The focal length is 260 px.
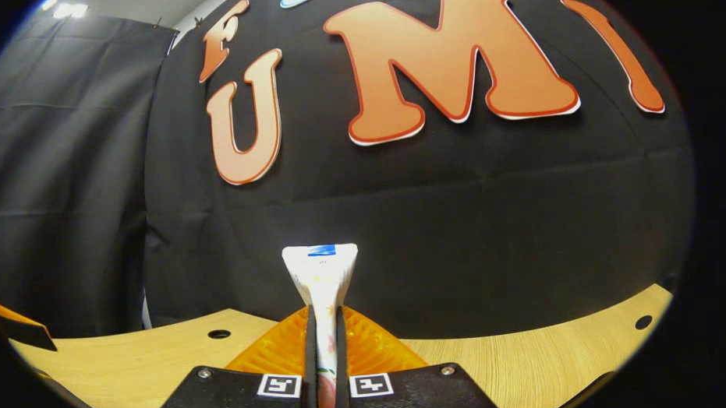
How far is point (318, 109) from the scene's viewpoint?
0.40 meters

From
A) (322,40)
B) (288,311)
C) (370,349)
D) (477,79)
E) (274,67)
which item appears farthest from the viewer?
(288,311)

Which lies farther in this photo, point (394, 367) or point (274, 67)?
point (274, 67)

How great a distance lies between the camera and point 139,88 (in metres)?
0.56

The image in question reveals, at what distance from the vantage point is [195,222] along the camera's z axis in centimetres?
59.1

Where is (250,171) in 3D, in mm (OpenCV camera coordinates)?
(-237, -79, 490)

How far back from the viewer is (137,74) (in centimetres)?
54.2

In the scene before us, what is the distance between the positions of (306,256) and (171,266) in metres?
0.71

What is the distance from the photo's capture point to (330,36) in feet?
1.22

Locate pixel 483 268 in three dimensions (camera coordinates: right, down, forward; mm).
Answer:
(175, 103, 320)

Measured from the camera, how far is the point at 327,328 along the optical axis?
10.5cm

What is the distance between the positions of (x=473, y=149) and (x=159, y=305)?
38.96 inches

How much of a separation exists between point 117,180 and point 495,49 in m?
1.02

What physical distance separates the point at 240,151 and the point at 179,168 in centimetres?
31.2

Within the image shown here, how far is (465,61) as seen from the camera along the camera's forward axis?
28.5 centimetres

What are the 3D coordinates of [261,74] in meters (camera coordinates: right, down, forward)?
(-0.212, -0.329, 0.452)

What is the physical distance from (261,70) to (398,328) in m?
0.65

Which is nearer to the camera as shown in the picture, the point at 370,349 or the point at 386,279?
the point at 370,349

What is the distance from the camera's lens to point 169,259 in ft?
1.92

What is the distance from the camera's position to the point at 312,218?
43.3cm

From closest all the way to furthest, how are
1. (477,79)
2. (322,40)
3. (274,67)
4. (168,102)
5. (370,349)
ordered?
(370,349)
(477,79)
(322,40)
(274,67)
(168,102)

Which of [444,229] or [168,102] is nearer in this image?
[444,229]

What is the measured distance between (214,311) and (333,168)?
604 millimetres
